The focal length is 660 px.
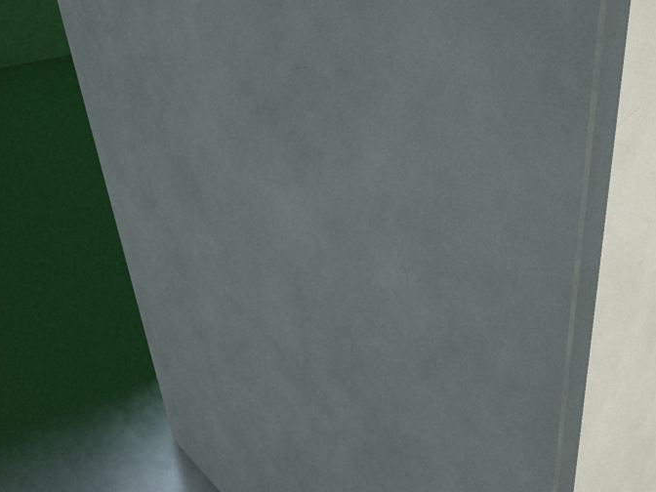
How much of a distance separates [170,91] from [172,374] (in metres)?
0.333

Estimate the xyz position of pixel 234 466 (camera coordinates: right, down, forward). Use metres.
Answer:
(-0.087, 0.205, 0.613)

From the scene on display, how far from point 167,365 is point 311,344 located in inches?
12.16

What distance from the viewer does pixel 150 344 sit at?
0.685 meters

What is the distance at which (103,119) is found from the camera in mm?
548

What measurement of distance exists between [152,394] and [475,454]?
0.597 metres

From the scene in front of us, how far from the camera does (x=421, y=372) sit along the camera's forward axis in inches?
12.85

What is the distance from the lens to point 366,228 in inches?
12.53

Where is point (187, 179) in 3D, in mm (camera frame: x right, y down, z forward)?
(-98, -47, 459)

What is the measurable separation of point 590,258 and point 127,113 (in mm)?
381

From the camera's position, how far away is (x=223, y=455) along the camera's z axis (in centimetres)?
62.9

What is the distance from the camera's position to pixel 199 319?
0.544m

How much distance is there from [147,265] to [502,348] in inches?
15.75

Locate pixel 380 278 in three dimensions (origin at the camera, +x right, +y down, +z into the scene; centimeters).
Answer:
(2.5, 1.6, 32.4)

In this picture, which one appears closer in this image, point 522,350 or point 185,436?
point 522,350

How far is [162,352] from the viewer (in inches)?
26.11

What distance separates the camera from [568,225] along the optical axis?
0.749 ft

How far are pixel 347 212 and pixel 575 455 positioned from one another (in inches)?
5.76

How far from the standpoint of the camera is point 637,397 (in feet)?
0.960
